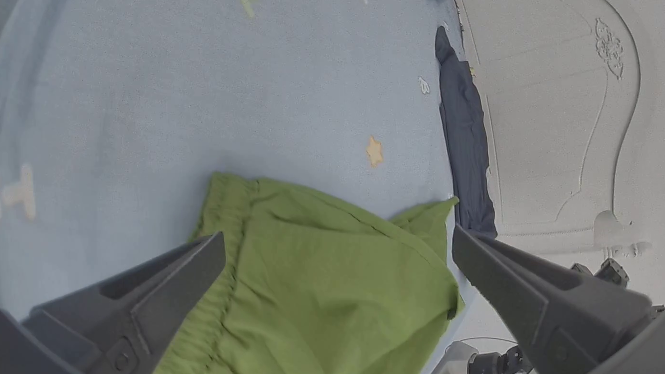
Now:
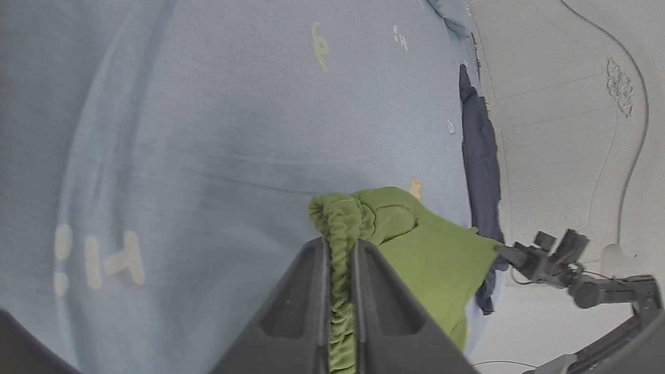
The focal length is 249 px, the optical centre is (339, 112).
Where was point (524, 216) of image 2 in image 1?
[514, 183]
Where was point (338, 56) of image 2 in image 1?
[270, 1]
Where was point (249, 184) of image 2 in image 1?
[149, 125]
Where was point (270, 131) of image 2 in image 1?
[177, 72]
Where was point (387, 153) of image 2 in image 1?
[335, 106]
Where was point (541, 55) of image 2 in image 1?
[526, 17]
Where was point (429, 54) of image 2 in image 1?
[396, 11]
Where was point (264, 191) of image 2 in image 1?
[167, 134]
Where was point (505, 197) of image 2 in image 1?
[493, 163]
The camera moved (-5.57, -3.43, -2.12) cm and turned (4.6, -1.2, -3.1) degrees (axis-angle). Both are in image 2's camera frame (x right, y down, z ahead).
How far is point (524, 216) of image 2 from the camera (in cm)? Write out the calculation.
In image 1: (514, 183)
Lens distortion: too large to triangulate
Estimated depth ≈ 74.6 cm
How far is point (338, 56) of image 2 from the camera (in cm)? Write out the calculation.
In image 1: (270, 1)
Lens distortion: too large to triangulate
Estimated depth ≈ 25.5 cm
